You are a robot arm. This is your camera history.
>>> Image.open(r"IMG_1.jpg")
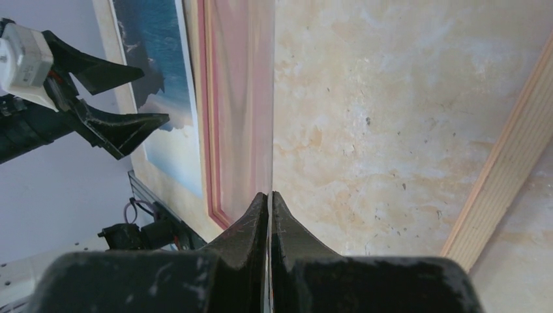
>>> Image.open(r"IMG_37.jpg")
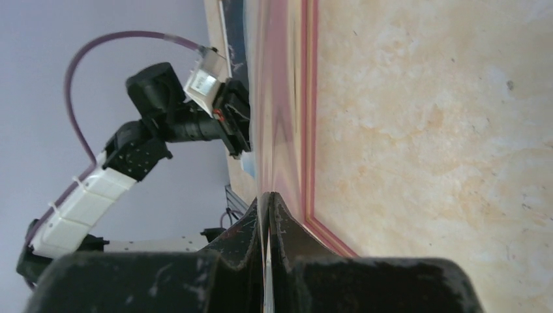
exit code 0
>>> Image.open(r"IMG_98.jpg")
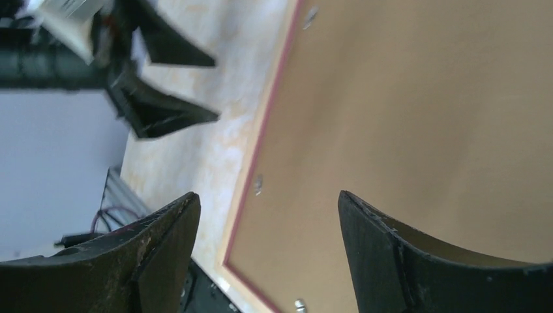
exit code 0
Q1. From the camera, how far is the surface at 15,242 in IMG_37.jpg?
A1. Approximately 0.726 metres.

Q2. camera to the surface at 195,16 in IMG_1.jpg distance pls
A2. I'd say 0.352 metres.

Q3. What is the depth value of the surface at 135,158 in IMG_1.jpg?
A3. It's roughly 0.760 metres from the lens.

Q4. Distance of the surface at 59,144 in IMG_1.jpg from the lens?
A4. Approximately 0.733 metres.

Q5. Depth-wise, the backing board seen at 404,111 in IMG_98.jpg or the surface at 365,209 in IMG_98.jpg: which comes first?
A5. The surface at 365,209 in IMG_98.jpg is closer.

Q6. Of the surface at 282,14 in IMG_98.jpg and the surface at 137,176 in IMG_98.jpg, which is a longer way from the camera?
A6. The surface at 137,176 in IMG_98.jpg is more distant.

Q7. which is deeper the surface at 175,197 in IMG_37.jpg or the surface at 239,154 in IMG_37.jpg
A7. the surface at 175,197 in IMG_37.jpg

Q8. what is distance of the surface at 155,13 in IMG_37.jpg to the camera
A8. I'd say 0.758 metres.

